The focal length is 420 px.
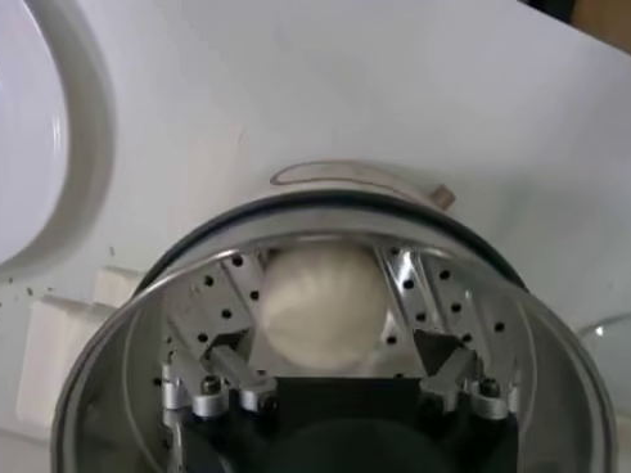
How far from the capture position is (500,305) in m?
0.267

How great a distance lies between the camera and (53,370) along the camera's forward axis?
0.226m

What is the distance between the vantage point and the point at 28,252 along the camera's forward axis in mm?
414

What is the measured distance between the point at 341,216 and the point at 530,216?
11.16 inches

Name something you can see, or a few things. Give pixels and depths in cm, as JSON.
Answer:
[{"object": "perforated insert", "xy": [446, 301], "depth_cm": 27.0}]

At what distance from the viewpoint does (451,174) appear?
1.265ft

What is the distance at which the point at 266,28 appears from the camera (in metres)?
0.343

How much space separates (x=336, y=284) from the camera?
0.731 feet

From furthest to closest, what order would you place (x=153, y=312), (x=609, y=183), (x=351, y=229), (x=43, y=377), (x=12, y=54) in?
1. (x=609, y=183)
2. (x=12, y=54)
3. (x=153, y=312)
4. (x=43, y=377)
5. (x=351, y=229)

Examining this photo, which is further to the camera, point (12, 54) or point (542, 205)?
point (542, 205)

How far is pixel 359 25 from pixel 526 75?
149 millimetres

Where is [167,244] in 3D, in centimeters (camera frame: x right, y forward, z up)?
(-14.3, 40.8, -0.8)

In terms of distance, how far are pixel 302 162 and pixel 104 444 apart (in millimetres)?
260

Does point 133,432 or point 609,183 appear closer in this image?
point 133,432

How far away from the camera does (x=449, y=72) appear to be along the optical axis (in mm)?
356

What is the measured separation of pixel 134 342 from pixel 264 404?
16.2cm

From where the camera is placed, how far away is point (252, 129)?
371 millimetres

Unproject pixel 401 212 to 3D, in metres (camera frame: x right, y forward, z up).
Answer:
(0.042, 0.204, 0.012)
